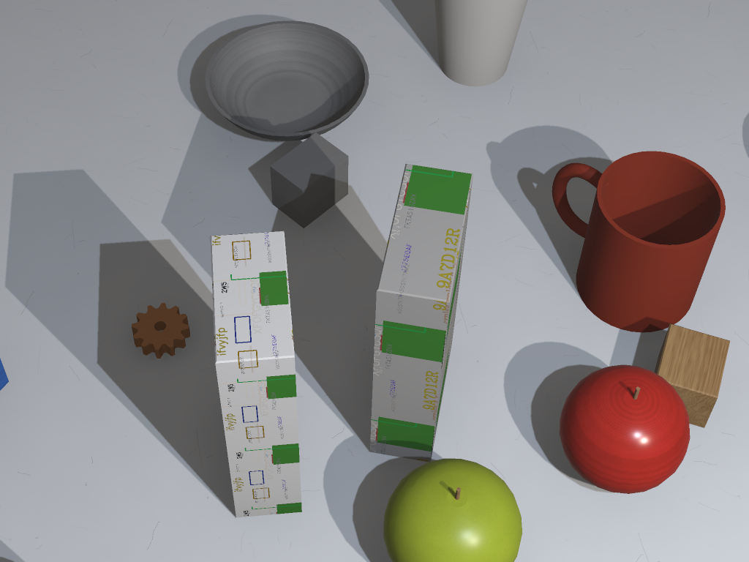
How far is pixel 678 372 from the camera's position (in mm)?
828

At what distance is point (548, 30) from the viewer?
1074 mm

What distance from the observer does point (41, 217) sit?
94.2cm

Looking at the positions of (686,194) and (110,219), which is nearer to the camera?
(686,194)

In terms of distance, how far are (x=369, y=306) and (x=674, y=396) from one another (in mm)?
224

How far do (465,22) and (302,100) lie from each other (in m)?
0.14

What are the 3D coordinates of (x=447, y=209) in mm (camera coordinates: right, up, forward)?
(41, 40, 727)

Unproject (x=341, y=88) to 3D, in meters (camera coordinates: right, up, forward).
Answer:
(-0.025, 0.150, 1.014)

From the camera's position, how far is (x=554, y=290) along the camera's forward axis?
0.91 metres

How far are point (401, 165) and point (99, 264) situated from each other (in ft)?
0.77

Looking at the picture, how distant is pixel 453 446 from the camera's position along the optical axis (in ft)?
2.75

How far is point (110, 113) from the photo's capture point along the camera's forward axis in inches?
39.60

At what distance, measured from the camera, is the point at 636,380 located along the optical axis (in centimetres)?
78.5

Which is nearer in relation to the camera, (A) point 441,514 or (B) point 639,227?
(A) point 441,514

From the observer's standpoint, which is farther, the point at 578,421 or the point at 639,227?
the point at 639,227

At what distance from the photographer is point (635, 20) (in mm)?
1083

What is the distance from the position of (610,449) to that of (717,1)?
0.49m
